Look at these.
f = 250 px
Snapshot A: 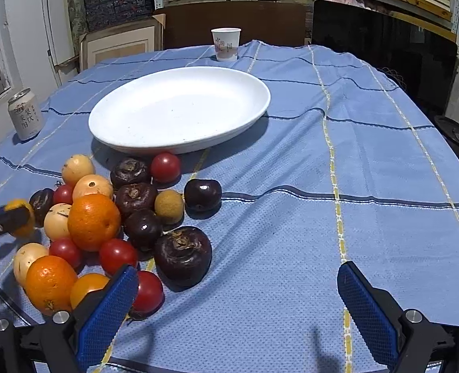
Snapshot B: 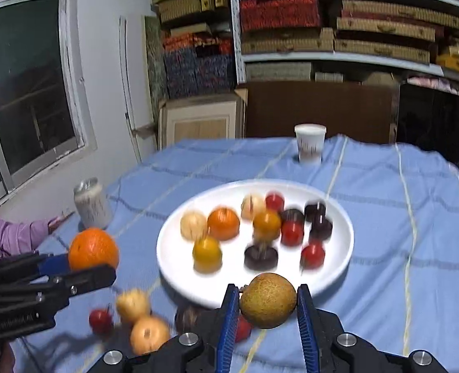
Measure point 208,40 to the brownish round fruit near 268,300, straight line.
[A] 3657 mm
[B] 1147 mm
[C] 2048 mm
C
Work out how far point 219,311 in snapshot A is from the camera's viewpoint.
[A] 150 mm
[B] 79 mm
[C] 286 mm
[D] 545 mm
A
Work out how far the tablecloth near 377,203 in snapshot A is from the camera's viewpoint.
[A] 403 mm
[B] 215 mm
B
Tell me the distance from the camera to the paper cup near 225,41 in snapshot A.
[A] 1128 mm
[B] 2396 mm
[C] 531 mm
C
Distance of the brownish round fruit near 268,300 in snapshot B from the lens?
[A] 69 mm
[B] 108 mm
B
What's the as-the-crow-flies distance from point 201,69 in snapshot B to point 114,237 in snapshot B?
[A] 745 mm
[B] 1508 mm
B
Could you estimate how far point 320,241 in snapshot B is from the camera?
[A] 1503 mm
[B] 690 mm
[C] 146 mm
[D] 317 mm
D
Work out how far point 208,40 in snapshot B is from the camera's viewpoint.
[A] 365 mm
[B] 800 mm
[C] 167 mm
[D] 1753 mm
D
